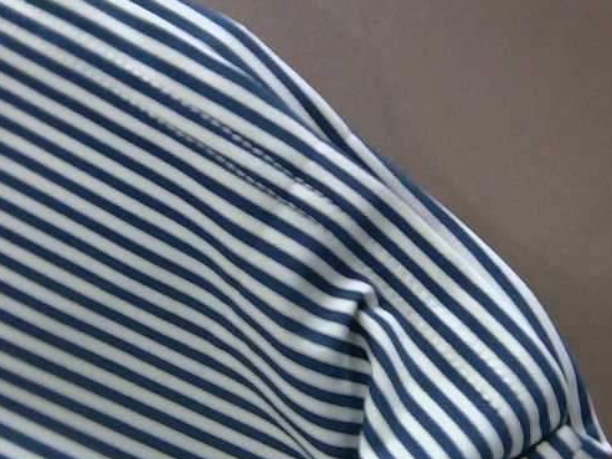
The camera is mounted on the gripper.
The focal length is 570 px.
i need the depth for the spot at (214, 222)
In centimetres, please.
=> Approximately 15.3 centimetres
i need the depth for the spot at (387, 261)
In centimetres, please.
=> Approximately 15.2 centimetres
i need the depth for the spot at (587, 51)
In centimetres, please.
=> Approximately 16.2 centimetres
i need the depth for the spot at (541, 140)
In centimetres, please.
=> Approximately 16.1 centimetres
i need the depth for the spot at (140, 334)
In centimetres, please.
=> Approximately 15.9 centimetres
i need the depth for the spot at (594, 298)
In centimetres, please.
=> Approximately 15.8 centimetres
